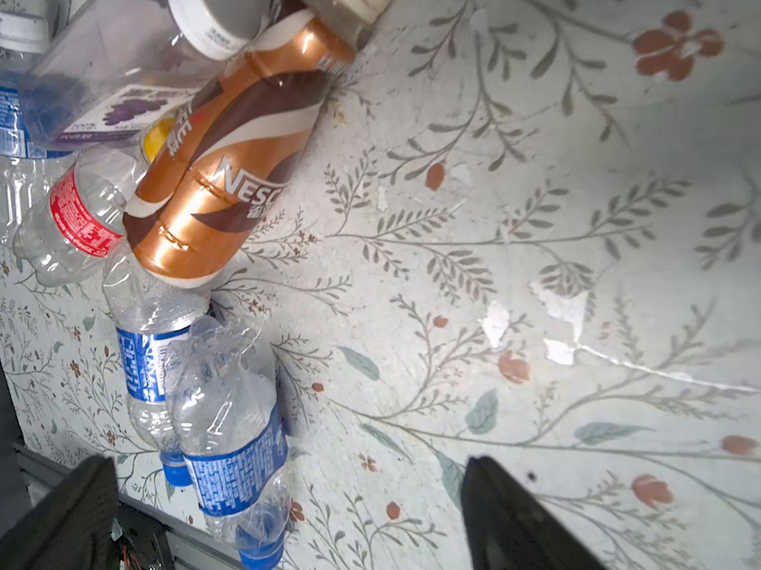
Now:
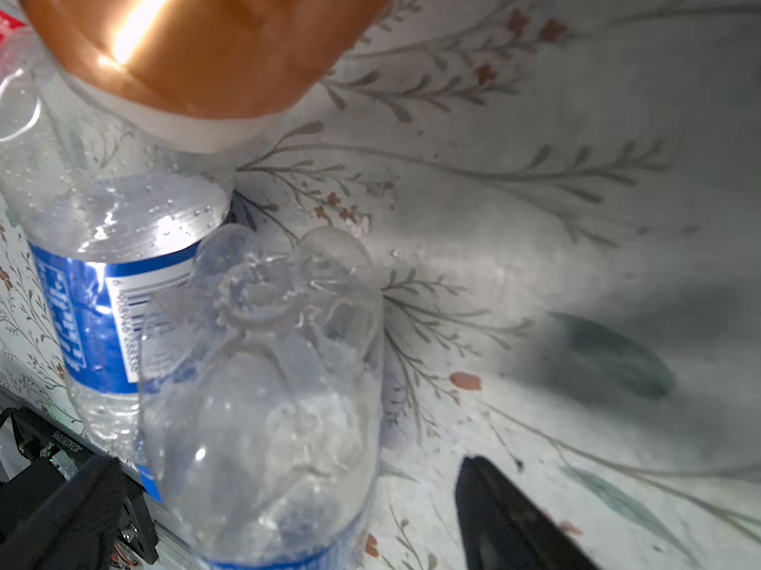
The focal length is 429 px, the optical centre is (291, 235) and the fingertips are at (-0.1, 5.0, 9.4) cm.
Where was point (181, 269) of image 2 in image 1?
[183, 336]
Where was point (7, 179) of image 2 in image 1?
[112, 300]
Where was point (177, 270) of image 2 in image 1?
[182, 336]
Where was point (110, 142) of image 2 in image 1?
[154, 284]
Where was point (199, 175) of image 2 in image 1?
[194, 293]
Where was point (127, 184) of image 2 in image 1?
[161, 300]
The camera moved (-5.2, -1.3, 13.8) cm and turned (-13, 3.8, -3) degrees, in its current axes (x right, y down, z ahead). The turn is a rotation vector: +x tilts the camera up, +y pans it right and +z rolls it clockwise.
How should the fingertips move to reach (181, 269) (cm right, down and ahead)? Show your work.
Same point in image 1: (183, 336)
Lens distortion: small, but non-square pixels can throw off triangulation
Depth by eye ≈ 10.9 cm
Right of the camera = (x - centre x) × depth / focal length = (181 - 291) × 10.9 / 429 = -2.8 cm
Down from the camera = (y - centre y) × depth / focal length = (269 - 235) × 10.9 / 429 = 0.9 cm
Offset = (right, down, depth) - fingertips = (-2.8, 0.9, 10.9) - (-0.1, 5.0, 9.4) = (-2.7, -4.1, 1.5) cm
Would closing now pinch that exact spot? no
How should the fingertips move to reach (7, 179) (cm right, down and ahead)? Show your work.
Same point in image 1: (112, 300)
Lens distortion: small
Corrected for the turn = (112, 300) rotated by (13, -3.8, 3) degrees = (78, 192)
Disparity in x = 78 - 7 = 71 px
Pixels from centre = 78 - 291 = -213 px
Depth = (focal length × move right - pixels from centre × move ahead) / disparity = (429 × (-5.2) - (-213) × 13.8) / 71 = (-2230.8 - (-2939.4)) / 71 = 708.6 / 71 = 10.0 cm
Right of the camera = (x - centre x) × depth / focal length = (7 - 291) × 10.0 / 429 = -6.6 cm
Down from the camera = (y - centre y) × depth / focal length = (179 - 235) × 10.0 / 429 = -1.3 cm
Offset = (right, down, depth) - fingertips = (-6.6, -1.3, 10.0) - (-0.1, 5.0, 9.4) = (-6.5, -6.3, 0.6) cm
Would closing now pinch that exact spot? no
